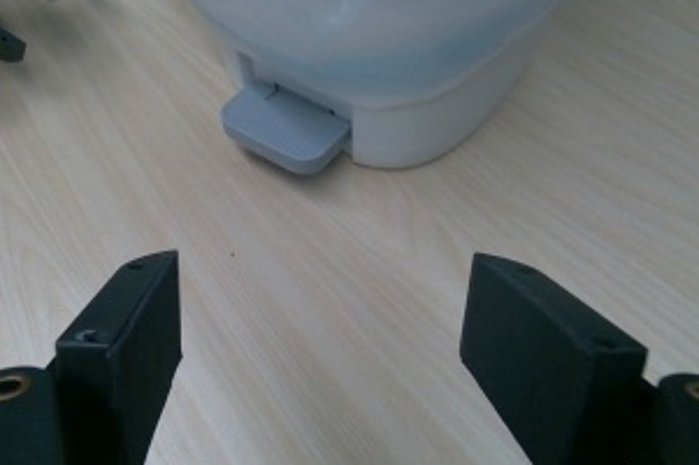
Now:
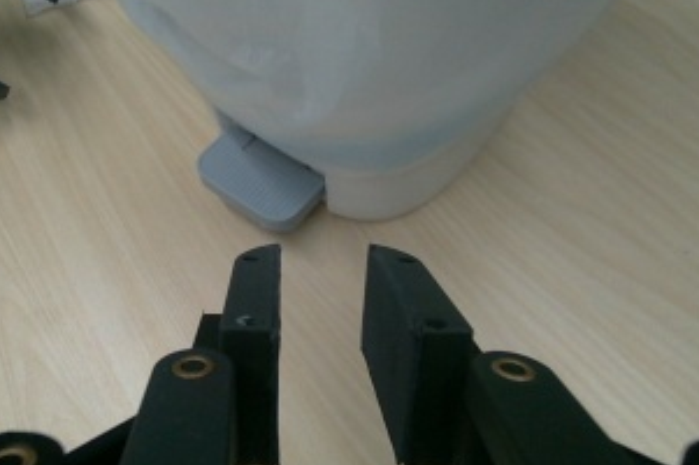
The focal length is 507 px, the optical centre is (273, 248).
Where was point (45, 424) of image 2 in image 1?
hidden
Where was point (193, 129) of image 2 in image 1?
[216, 91]
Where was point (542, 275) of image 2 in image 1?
[576, 211]
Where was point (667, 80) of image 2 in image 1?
[681, 35]
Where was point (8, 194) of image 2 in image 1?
[30, 155]
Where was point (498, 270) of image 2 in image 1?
[531, 208]
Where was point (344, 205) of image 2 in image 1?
[372, 152]
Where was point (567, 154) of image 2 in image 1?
[589, 102]
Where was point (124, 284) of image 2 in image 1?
[150, 233]
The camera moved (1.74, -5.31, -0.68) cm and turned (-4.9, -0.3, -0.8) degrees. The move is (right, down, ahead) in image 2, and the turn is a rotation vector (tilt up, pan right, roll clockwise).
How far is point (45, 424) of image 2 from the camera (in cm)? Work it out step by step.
Same point in image 1: hidden, so can't triangulate
Estimated depth ~ 25.0 cm
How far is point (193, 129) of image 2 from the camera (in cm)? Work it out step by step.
Same point in image 1: (216, 91)
Lens distortion: small
Corrected for the turn = (216, 91) rotated by (4.9, 0.3, 0.8) degrees = (220, 41)
Disparity in y = 41 - 129 = -88 px
Pixels from centre = 41 - 248 = -207 px
Depth = (focal length * move down - pixels from centre * move ahead) / disparity = (507 * (-5.31) - (-207) * (-0.68)) / (-88) = (-2692.17 - 140.76) / (-88) = -2832.93 / (-88) = 32.2 cm
